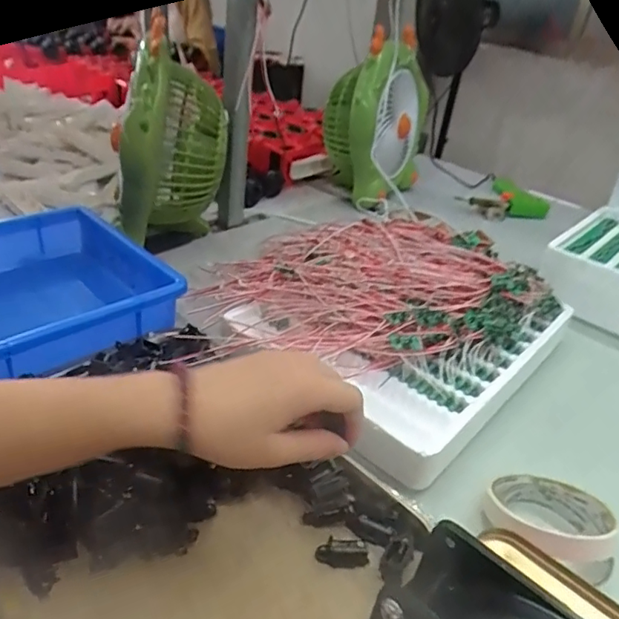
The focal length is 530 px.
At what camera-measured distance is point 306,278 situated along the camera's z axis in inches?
21.99

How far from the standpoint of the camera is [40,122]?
0.918 m

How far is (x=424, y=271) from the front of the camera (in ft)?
1.965

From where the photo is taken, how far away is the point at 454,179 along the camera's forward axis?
114.9 cm

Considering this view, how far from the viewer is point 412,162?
41.82 inches

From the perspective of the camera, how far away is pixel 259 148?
1.053m

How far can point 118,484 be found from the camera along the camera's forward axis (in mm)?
371

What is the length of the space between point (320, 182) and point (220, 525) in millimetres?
795

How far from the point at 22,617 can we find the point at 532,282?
59.7 centimetres

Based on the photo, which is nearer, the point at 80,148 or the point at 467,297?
the point at 467,297

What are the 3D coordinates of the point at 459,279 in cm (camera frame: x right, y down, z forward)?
(17.1, -3.4, 60.6)

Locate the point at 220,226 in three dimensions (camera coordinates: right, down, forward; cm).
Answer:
(-14.2, -13.3, 84.1)

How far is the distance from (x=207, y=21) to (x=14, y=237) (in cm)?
191.1

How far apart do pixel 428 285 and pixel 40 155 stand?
27.85 inches

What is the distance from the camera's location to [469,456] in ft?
1.529

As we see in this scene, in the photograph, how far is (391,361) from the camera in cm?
50.9

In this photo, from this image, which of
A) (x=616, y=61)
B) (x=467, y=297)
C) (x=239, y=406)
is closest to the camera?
(x=239, y=406)

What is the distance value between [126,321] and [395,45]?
64.2cm

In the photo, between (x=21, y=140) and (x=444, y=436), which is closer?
(x=444, y=436)

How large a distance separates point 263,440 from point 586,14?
8.838ft

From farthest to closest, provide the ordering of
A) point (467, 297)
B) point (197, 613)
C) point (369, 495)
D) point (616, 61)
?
point (616, 61), point (467, 297), point (369, 495), point (197, 613)

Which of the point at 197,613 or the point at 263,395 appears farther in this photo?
the point at 197,613

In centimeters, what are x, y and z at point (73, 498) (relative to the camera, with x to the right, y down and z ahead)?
(-16.0, 12.8, 36.0)
